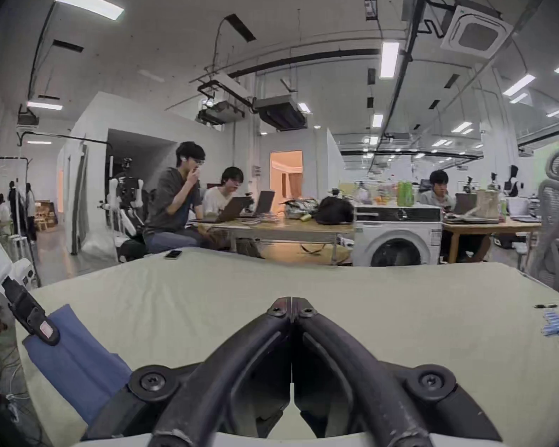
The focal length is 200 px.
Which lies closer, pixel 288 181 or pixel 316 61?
pixel 316 61

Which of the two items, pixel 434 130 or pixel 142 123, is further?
pixel 434 130

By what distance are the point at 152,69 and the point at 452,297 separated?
749.3 cm

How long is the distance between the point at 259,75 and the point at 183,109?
2.70 meters

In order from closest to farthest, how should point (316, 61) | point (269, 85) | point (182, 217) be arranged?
point (182, 217)
point (316, 61)
point (269, 85)

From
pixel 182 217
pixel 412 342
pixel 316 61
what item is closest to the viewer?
pixel 412 342

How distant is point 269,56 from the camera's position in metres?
3.86

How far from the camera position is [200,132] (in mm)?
5048

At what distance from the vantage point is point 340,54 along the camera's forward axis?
109.56 inches

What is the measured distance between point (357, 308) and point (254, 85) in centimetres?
661.4

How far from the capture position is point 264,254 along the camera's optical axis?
1.67 m

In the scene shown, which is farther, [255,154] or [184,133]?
[255,154]

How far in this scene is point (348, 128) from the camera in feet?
23.48

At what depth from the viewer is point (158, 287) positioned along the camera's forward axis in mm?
648

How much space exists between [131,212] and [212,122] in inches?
175.09

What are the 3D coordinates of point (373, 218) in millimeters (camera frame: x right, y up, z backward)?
(574, 25, -1149)

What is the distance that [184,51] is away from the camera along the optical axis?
3726 mm

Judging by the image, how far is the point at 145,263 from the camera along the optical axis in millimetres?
876

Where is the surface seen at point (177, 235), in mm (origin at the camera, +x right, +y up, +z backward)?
(-789, -101, -1427)

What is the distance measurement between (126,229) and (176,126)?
3.20m

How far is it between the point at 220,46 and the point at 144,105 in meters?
2.55

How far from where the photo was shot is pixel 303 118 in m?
5.66

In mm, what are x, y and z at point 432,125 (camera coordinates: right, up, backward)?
(6187, 3915, -5927)
